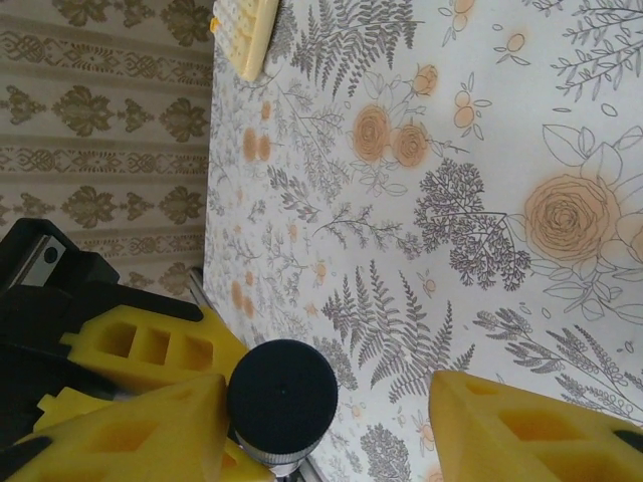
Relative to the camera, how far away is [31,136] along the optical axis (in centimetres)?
52.1

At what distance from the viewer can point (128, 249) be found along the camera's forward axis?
64.7 cm

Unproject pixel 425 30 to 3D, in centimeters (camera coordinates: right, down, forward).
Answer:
(6.1, -12.7, 23.5)

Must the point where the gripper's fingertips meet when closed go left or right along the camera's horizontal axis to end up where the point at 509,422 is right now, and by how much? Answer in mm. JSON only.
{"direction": "right", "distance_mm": 33}

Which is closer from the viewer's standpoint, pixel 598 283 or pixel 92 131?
pixel 598 283

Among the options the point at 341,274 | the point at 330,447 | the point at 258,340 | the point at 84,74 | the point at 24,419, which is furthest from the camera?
the point at 84,74

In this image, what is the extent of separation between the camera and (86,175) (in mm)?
574

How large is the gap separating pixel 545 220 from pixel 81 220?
24.65 inches

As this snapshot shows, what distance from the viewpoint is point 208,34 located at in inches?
23.15

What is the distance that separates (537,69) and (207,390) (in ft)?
0.64

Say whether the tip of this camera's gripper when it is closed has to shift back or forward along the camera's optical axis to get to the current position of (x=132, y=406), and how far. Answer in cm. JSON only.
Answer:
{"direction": "back", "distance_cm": 2.0}

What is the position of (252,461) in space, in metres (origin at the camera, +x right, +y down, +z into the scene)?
(-0.021, 0.064, 0.112)

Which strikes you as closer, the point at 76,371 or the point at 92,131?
the point at 76,371

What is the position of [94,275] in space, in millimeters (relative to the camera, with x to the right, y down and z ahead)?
(-92, 14, 156)

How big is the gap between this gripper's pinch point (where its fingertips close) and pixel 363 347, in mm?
225

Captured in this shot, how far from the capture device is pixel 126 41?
1.762 ft

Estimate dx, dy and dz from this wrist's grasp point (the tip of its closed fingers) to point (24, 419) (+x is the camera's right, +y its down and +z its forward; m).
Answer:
(-0.081, 0.012, 0.011)

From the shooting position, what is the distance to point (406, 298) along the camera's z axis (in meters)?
0.27

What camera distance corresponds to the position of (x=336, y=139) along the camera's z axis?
1.046ft

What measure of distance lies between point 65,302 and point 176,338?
0.115 ft

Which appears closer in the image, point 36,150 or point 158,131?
point 36,150

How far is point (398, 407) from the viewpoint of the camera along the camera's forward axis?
0.28 meters

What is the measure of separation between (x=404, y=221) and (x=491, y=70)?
10.2 centimetres

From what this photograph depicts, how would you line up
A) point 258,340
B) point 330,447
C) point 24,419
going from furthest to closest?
point 258,340 > point 330,447 > point 24,419

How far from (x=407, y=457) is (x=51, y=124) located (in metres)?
0.59

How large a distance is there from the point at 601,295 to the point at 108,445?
18.8 centimetres

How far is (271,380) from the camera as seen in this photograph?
8.8 cm
